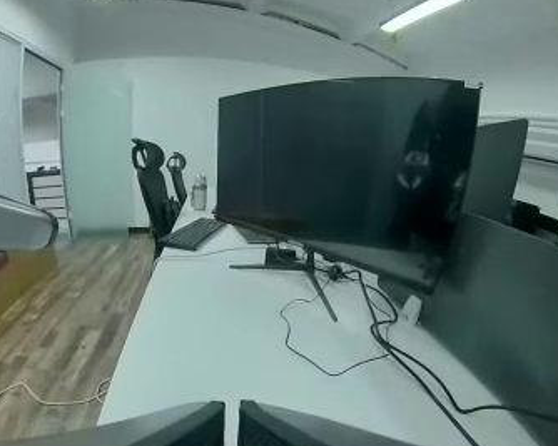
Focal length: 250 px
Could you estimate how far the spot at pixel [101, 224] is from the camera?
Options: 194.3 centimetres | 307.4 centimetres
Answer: 307.4 centimetres
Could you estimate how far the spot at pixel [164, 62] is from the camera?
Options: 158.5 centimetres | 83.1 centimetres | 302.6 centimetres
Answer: 302.6 centimetres
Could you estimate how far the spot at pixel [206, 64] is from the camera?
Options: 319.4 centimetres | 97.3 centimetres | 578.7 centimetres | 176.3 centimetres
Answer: 319.4 centimetres
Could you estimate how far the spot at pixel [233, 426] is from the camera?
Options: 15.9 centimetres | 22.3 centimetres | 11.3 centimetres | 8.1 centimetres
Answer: 22.3 centimetres
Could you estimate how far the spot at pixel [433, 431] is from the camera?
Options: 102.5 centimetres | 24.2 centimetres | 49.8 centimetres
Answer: 24.2 centimetres
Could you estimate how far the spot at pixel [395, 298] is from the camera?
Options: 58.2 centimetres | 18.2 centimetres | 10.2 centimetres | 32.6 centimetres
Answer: 58.2 centimetres
